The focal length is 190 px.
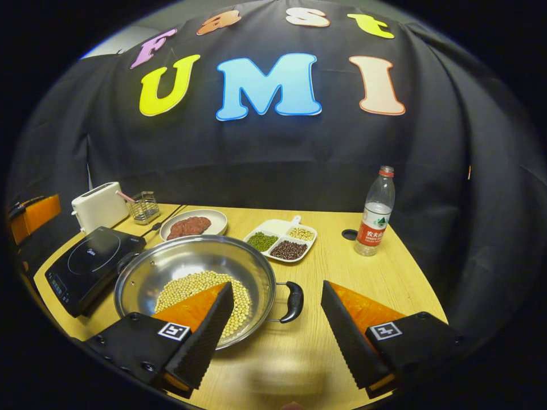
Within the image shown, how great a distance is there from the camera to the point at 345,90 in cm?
45.7

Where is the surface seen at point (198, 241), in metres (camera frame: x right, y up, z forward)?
(-0.164, -0.089, 0.365)

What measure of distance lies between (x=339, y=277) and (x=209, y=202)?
0.584 meters

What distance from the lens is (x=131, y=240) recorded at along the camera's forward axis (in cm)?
35.7

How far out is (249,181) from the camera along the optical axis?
0.655m

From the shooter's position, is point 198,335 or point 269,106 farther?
point 269,106

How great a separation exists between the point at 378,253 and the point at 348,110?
0.498 meters

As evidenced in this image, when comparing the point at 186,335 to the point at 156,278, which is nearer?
the point at 186,335

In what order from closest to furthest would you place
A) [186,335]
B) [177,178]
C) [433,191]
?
[186,335], [433,191], [177,178]

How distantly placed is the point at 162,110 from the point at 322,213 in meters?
0.796

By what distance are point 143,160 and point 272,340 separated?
901 millimetres

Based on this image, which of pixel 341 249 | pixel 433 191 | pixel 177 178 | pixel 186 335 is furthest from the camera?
pixel 177 178

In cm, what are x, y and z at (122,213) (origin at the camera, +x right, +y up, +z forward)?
(-60.3, -3.4, 54.7)

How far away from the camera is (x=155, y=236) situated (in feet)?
1.540

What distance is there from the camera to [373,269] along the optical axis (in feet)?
1.115

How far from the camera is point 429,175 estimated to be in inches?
19.43

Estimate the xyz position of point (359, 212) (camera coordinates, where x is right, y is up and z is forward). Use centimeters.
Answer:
(31.9, -3.1, 62.8)

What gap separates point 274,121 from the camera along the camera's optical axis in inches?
21.53

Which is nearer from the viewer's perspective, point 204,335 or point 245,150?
point 204,335

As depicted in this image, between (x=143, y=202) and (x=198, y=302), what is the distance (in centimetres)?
64.1

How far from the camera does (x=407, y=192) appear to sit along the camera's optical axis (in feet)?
1.805

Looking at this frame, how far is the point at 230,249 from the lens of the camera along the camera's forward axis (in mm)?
356

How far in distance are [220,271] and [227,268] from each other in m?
0.018
